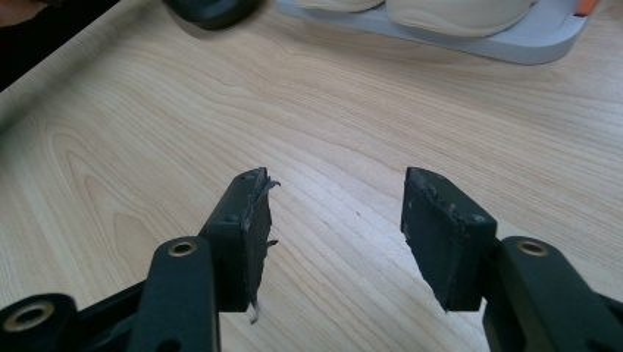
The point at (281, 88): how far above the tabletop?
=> approx. 0 mm
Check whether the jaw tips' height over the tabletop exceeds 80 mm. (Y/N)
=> N
